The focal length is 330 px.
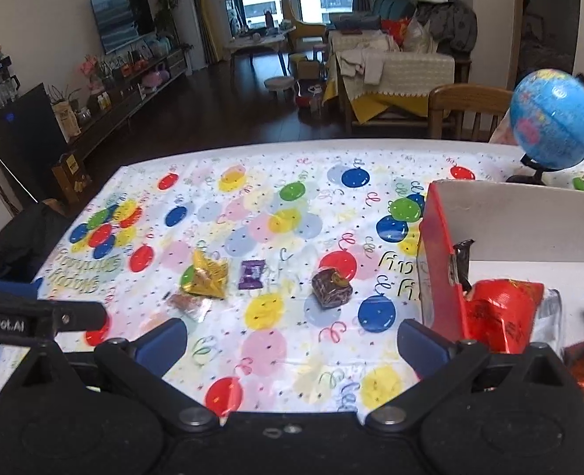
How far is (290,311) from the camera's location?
1.108 ft

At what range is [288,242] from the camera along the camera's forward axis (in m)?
0.41

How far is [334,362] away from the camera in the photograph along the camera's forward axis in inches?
11.38

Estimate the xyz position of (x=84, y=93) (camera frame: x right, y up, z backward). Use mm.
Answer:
(-1989, 1393, -2461)

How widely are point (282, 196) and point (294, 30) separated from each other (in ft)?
13.75

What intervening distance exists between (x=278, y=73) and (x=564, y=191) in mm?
3582

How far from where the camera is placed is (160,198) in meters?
0.52

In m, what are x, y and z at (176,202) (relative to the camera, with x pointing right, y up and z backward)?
(-0.188, 0.058, -0.509)

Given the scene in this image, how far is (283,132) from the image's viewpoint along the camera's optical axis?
229.1 cm

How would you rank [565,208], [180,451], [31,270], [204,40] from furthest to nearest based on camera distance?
[204,40]
[31,270]
[565,208]
[180,451]

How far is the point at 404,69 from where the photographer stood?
5.442 ft

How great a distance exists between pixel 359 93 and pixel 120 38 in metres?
2.93

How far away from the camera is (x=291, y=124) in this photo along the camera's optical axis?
7.815 feet

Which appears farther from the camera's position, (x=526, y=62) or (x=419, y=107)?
(x=526, y=62)

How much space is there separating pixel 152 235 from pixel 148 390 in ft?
1.42

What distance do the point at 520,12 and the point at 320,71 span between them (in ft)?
6.08

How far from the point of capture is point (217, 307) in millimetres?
352

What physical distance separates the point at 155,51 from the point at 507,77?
150.30 inches

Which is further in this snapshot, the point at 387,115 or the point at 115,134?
the point at 115,134

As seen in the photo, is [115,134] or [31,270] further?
[115,134]

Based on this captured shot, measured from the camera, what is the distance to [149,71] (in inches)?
125.81

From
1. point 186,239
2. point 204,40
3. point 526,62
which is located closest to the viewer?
point 186,239

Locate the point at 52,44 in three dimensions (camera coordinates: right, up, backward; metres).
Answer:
(-2.128, 1.734, -1.932)
